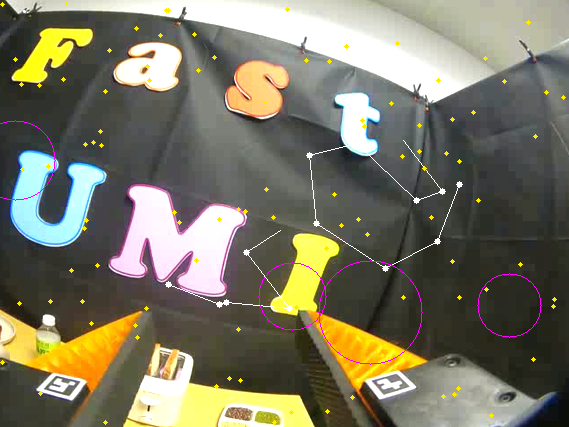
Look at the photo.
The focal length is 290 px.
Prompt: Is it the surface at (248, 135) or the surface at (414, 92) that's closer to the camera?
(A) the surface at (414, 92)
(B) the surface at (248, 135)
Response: (B)

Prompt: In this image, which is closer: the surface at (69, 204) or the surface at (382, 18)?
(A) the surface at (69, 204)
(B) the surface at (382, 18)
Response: (A)

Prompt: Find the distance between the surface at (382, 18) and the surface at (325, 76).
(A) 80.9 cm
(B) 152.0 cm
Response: (A)

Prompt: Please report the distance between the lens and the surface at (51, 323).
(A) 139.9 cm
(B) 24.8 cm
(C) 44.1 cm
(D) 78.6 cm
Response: (C)

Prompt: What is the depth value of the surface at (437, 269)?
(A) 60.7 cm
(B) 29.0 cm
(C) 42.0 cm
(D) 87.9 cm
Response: (D)

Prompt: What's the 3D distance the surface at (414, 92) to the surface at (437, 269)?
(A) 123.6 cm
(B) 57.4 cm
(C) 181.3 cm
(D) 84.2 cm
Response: (D)

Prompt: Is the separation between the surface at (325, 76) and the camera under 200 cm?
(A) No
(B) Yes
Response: (B)

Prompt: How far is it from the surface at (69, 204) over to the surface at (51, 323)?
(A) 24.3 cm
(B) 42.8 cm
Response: (B)

